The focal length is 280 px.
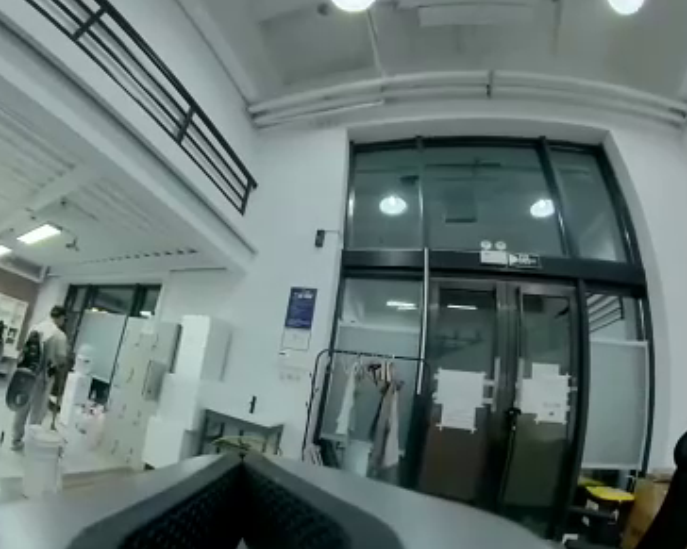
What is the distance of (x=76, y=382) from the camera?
2.593 m

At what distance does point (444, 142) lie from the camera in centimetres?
381.1

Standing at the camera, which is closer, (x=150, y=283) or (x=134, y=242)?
(x=134, y=242)

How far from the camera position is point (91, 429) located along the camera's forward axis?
2204 mm

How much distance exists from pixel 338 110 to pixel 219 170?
172.8cm

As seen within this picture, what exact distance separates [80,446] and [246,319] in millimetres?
2596

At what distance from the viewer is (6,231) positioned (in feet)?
7.577

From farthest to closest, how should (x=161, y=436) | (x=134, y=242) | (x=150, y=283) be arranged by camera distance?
(x=150, y=283)
(x=134, y=242)
(x=161, y=436)

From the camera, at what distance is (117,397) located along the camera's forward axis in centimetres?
232.8

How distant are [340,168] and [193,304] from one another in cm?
244.4

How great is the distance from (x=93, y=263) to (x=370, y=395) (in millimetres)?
4958

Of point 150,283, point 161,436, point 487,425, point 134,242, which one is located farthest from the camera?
point 150,283

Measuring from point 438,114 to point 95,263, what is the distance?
5719 mm

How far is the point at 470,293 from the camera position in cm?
295.3

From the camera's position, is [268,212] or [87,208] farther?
[268,212]

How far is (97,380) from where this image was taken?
315.7 cm

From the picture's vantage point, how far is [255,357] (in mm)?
2722

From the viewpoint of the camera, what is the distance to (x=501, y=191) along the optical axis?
3.421m

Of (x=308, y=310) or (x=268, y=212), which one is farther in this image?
(x=268, y=212)

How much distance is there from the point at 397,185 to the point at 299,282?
1756 millimetres

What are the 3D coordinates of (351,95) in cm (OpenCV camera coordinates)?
(22.0, -229.4, 356.8)

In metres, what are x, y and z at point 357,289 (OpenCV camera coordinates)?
(0.156, 0.161, 3.195)

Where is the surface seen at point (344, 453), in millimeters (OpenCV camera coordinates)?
(99, 1711, 2498)
